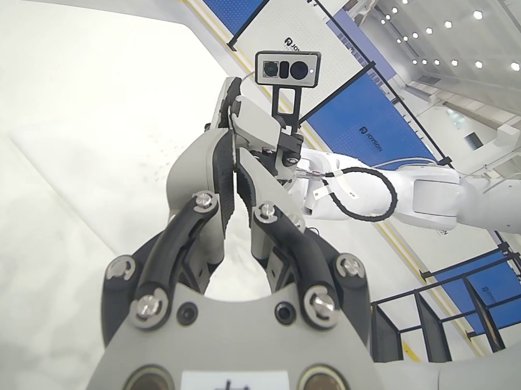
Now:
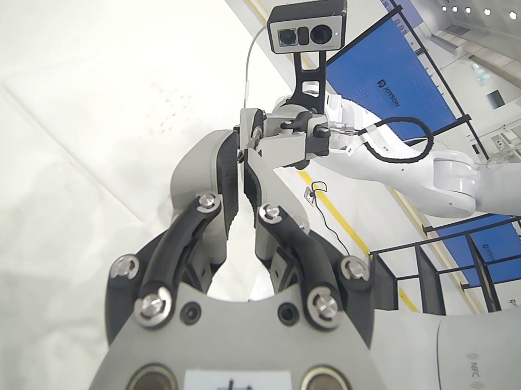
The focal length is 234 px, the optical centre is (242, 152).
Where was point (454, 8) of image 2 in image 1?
[424, 61]
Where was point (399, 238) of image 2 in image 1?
[398, 285]
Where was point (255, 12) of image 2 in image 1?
[243, 68]
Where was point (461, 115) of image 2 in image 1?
[442, 157]
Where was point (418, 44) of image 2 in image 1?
[393, 94]
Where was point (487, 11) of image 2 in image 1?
[455, 62]
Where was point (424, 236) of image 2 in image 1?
[423, 282]
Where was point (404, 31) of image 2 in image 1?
[379, 83]
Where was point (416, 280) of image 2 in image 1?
[419, 331]
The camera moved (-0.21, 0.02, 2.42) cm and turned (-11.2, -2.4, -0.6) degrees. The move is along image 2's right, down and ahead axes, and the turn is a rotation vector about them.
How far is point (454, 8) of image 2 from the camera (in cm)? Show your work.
In image 1: (424, 61)
Lens distortion: too large to triangulate
Estimated depth: about 482.8 cm
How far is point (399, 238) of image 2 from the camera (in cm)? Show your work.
In image 1: (398, 285)
Lens distortion: too large to triangulate
Estimated depth: about 285.7 cm
